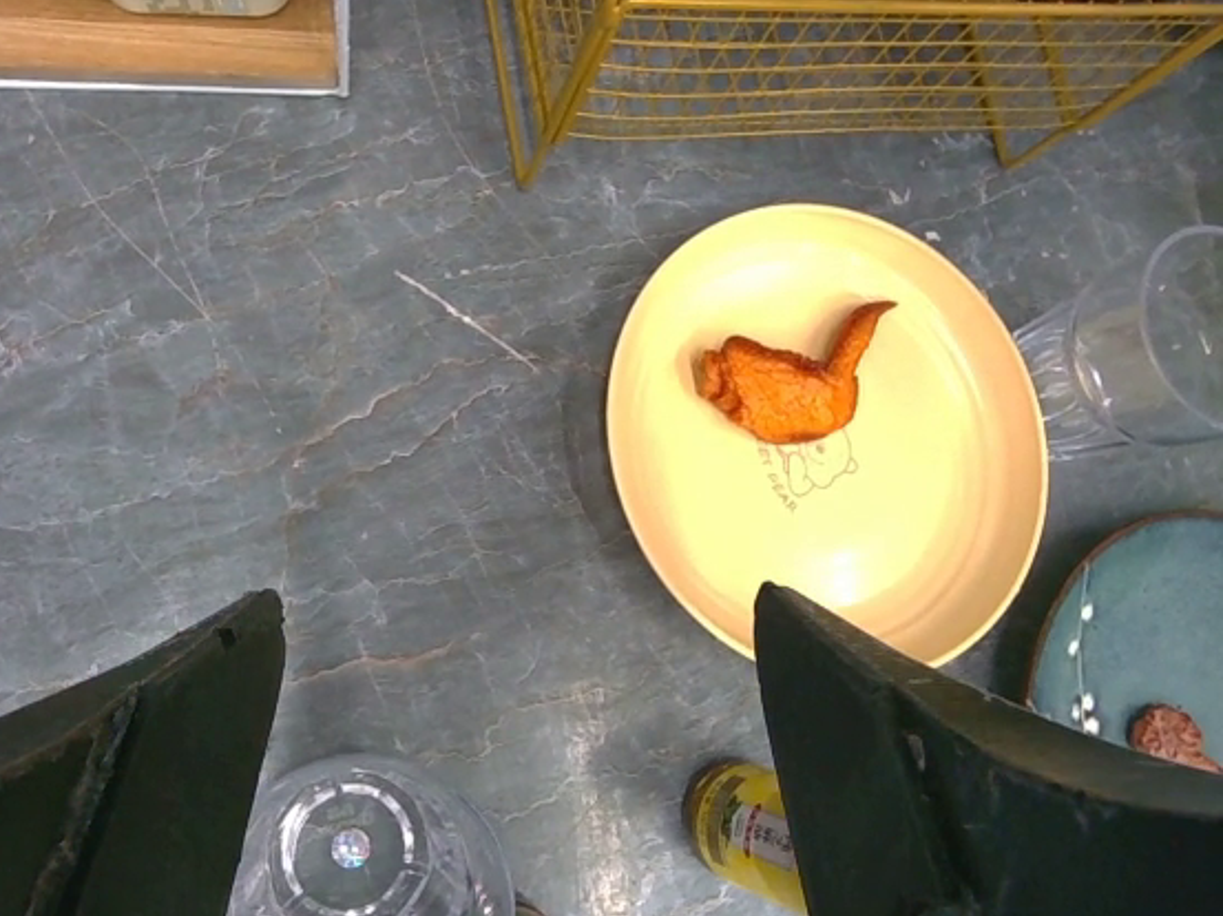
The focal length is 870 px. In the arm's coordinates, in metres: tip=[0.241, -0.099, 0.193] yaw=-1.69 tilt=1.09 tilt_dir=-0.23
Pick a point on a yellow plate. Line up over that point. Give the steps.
Yellow plate: pixel (870, 534)
Spot straight below the gripper: (412, 655)
Error right in the image ≈ 0.193 m
Error up in the image ≈ 0.052 m
Image right, in the arm's axes = (cos(yaw), sin(yaw)) = (cos(-1.69), sin(-1.69)) = (-0.119, -0.993)
Image up, in the arm's axes = (-sin(yaw), cos(yaw)) = (0.993, -0.119)
Move = error right × image right + error up × image up = 0.193 × (-0.119, -0.993) + 0.052 × (0.993, -0.119) = (0.029, -0.198) m
New position = tip + move = (0.241, -0.099) + (0.029, -0.198) = (0.270, -0.297) m
Length of the move = √(0.029² + (-0.198)²) = 0.200 m
Lined up before moving (within 0.02 m)? 0.200 ≥ 0.02, so no
